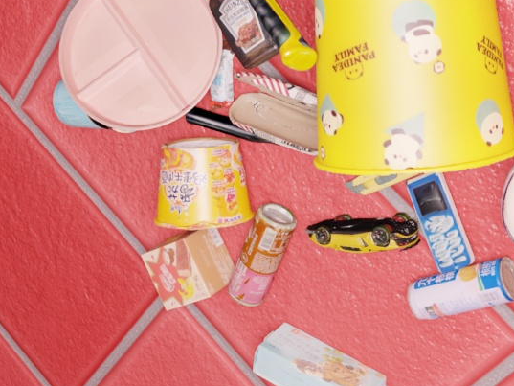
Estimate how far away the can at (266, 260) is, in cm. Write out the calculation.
Edge pixels: (281, 204), (240, 304)
Real size across the line of sight ≈ 15.1 cm
Size in the image = √((281 − 240)² + (304 − 204)²) = 108 px
Focal length ≈ 880 px
Distance = focal length × real size / size in the image = 880 × 15.1 / 108 = 123.0 cm
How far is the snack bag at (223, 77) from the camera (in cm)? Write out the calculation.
Edge pixels: (224, 47), (224, 107)
Real size across the line of sight ≈ 8.2 cm
Size in the image = 107 − 47 = 60 px
Distance = focal length × real size / size in the image = 880 × 8.2 / 60 = 120.3 cm
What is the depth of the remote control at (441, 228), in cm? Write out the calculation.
Edge pixels: (420, 175), (457, 269)
Real size across the line of sight ≈ 12.5 cm
Size in the image = √((457 − 420)² + (269 − 175)²) = 101 px
Distance = focal length × real size / size in the image = 880 × 12.5 / 101 = 108.9 cm
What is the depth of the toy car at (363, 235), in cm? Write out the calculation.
Edge pixels: (307, 234), (418, 230)
Real size across the line of sight ≈ 14.3 cm
Size in the image = √((418 − 307)² + (234 − 230)²) = 111 px
Distance = focal length × real size / size in the image = 880 × 14.3 / 111 = 113.4 cm
